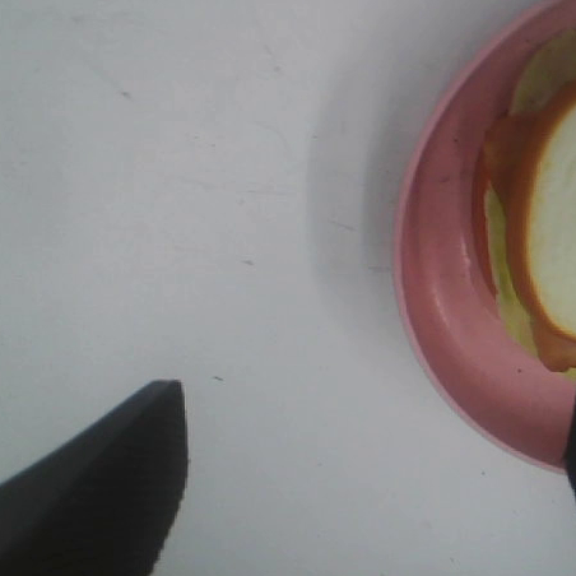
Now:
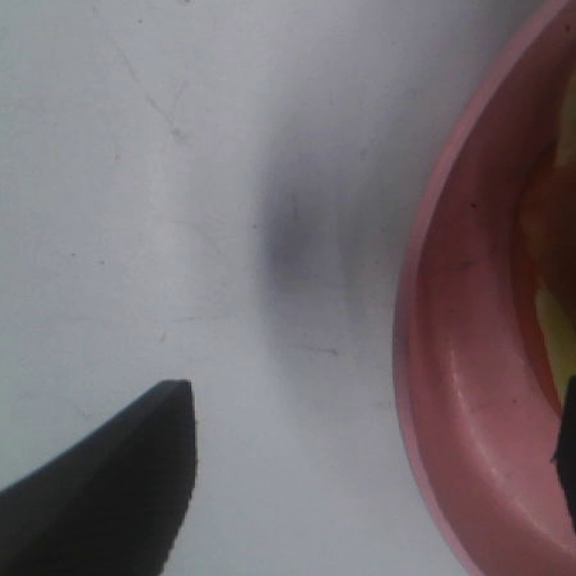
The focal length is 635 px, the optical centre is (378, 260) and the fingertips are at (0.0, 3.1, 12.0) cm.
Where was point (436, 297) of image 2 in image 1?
[423, 199]
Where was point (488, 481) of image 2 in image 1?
[440, 324]
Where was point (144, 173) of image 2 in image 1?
[252, 91]
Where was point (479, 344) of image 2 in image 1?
[447, 233]
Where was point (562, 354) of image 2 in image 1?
[495, 232]
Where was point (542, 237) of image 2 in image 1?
[494, 156]
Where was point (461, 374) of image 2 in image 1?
[433, 251]
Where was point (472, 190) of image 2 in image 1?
[454, 130]
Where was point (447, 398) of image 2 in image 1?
[423, 267]
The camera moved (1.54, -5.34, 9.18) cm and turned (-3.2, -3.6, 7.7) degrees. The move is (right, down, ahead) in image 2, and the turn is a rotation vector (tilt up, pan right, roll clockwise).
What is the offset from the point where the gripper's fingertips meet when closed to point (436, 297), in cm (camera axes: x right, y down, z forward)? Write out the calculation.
In image 1: (423, 199)
Lens distortion: small
Corrected for the turn = (423, 199) rotated by (3.2, 3.6, -7.7) degrees = (453, 154)
Shift in y = 154 - 297 = -143 px
Pixels from centre = 154 - 260 = -106 px
Depth = (focal length * move down - pixels from centre * move ahead) / shift = (635 * (-5.34) - (-106) * 9.18) / (-143) = (-3390.9 - (-973.08)) / (-143) = -2417.82 / (-143) = 16.9 cm
Right of the camera = (x - centre x) * depth / focal length = (436 - 378) * 16.9 / 635 = 1.5 cm
Down from the camera = (y - centre y) * depth / focal length = (297 - 260) * 16.9 / 635 = 1.0 cm
Offset = (right, down, depth) - fingertips = (1.5, 1.0, 16.9) - (0.0, 3.1, 12.0) = (1.5, -2.1, 4.9) cm
Between the fingers? no
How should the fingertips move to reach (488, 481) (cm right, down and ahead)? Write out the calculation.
In image 1: (440, 324)
Lens distortion: small
Corrected for the turn = (440, 324) rotated by (3.2, 3.6, -7.7) degrees = (486, 277)
Shift in y = 277 - 481 = -204 px
Pixels from centre = 277 - 260 = 17 px
Depth = (focal length * move down - pixels from centre * move ahead) / shift = (635 * (-5.34) - 17 * 9.18) / (-204) = (-3390.9 - 156.06) / (-204) = -3546.96 / (-204) = 17.4 cm
Right of the camera = (x - centre x) * depth / focal length = (488 - 378) * 17.4 / 635 = 3.0 cm
Down from the camera = (y - centre y) * depth / focal length = (481 - 260) * 17.4 / 635 = 6.1 cm
Offset = (right, down, depth) - fingertips = (3.0, 6.1, 17.4) - (0.0, 3.1, 12.0) = (3.0, 3.0, 5.4) cm
Between the fingers? no
